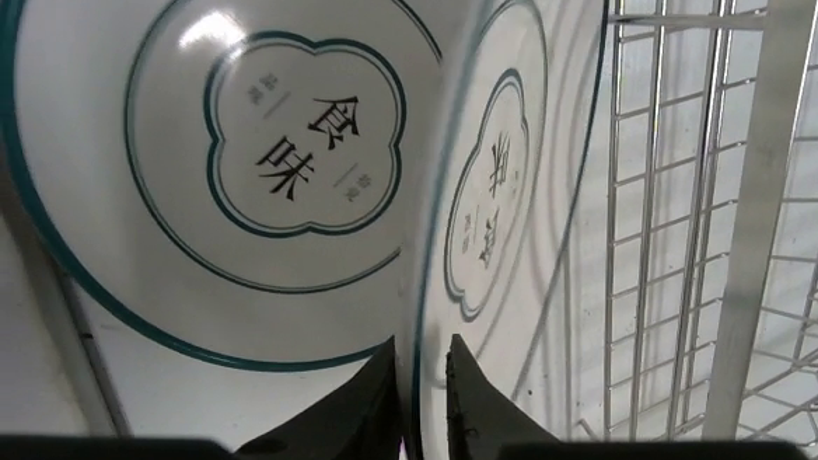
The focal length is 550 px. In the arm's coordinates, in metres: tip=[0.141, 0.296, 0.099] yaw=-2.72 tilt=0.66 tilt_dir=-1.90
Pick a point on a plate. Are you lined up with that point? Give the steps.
Plate: pixel (219, 105)
Where the gripper would land, going straight down: (334, 250)
Offset right in the picture ≈ -0.035 m
Offset up in the picture ≈ 0.056 m
Picture right, in the arm's axes = (cos(yaw), sin(yaw)) = (cos(-2.72), sin(-2.72)) = (-0.912, -0.409)
Picture up, in the arm's axes = (-sin(yaw), cos(yaw)) = (0.409, -0.912)
Move = offset right · picture right + offset up · picture up = -0.035 · (-0.912, -0.409) + 0.056 · (0.409, -0.912) = (0.055, -0.037) m
Goal = tip + move = (0.141, 0.296) + (0.055, -0.037) = (0.196, 0.259) m
Distance to move = √(0.055² + (-0.037)²) = 0.066 m
Lined up (within 0.02 m)? 0.066 ≥ 0.02, so no
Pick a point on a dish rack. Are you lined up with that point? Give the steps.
Dish rack: pixel (799, 222)
Where the gripper would land, going straight down: (334, 250)
Offset right in the picture ≈ 0.322 m
Offset up in the picture ≈ -0.035 m (measured in the arm's xy plane; from this camera angle, the point appears above the landing spot)
Picture right, in the arm's axes = (cos(yaw), sin(yaw)) = (cos(-2.72), sin(-2.72)) = (-0.912, -0.409)
Picture up, in the arm's axes = (-sin(yaw), cos(yaw)) = (0.409, -0.912)
Move = offset right · picture right + offset up · picture up = 0.322 · (-0.912, -0.409) + (-0.035) · (0.409, -0.912) = (-0.308, -0.100) m
Goal = tip + move = (0.141, 0.296) + (-0.308, -0.100) = (-0.167, 0.196) m
Distance to move = √((-0.308)² + (-0.100)²) = 0.324 m
Lined up (within 0.02 m)? 0.324 ≥ 0.02, so no
